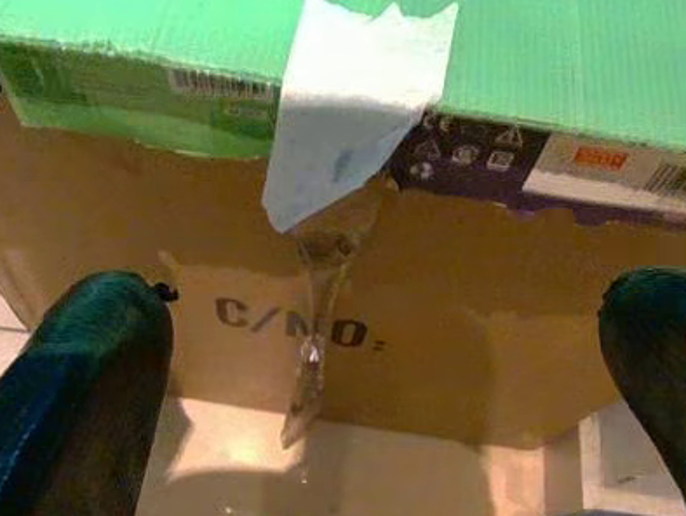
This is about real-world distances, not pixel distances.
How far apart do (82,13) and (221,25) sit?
0.130ft

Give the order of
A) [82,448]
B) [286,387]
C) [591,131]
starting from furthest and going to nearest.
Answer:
[286,387], [591,131], [82,448]

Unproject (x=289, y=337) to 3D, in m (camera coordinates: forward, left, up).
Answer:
(0.501, 0.039, -0.058)

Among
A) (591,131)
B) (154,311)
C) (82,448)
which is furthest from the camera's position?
(591,131)

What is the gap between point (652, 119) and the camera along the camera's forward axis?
0.20 m

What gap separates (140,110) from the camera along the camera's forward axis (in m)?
0.20

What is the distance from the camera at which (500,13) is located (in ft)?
0.71

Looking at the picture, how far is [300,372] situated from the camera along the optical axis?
569 mm

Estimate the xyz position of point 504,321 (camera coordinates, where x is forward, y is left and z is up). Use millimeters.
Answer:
(423, -98, -39)

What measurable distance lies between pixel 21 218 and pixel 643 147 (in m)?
0.34

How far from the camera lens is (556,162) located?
21.0 cm

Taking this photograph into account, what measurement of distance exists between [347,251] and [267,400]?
0.34 meters

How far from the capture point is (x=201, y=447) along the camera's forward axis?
703 mm

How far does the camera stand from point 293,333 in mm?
496

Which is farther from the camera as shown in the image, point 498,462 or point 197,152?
point 498,462

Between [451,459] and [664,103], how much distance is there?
1.865 ft

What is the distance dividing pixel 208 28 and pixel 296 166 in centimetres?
5.2

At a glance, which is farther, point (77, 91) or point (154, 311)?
point (77, 91)

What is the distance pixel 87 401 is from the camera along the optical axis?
2.72 inches

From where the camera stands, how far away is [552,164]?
21.0 cm

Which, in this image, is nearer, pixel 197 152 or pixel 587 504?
pixel 197 152

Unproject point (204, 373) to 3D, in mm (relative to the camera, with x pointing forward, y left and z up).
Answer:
(627, 126, -105)

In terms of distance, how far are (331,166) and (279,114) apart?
21mm
